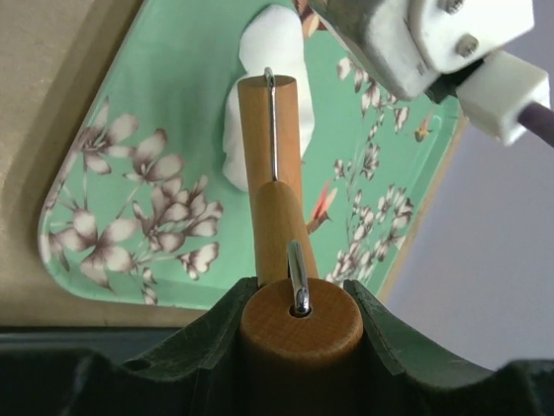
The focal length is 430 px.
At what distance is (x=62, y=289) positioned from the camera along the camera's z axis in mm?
227

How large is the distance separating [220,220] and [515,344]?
490mm

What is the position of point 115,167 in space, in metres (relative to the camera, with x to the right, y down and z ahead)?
(-0.081, -0.020, 0.223)

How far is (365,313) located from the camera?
106 mm

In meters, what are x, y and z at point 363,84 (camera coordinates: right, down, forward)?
(0.076, -0.107, 0.372)

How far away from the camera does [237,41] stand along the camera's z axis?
25.2 cm

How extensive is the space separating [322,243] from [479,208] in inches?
13.55

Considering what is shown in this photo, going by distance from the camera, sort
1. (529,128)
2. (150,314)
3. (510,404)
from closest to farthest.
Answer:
(510,404) < (529,128) < (150,314)

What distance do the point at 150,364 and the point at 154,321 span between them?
222mm

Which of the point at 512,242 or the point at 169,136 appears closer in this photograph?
the point at 169,136

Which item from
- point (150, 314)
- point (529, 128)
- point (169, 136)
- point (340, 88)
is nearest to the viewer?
point (529, 128)

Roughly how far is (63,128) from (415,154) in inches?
16.34

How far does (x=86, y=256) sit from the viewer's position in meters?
0.230

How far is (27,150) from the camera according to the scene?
191 millimetres

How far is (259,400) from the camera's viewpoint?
98 mm

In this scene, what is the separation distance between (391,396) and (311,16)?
0.272 metres

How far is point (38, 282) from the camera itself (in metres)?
0.215

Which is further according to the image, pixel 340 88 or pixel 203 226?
pixel 340 88

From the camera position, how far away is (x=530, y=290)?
571 millimetres

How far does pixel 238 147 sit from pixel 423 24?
19.0 cm

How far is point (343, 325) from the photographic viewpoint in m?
0.097

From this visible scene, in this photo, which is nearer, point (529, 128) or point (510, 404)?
point (510, 404)

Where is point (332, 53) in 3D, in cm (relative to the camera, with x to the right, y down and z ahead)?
(4.3, -11.6, 32.4)
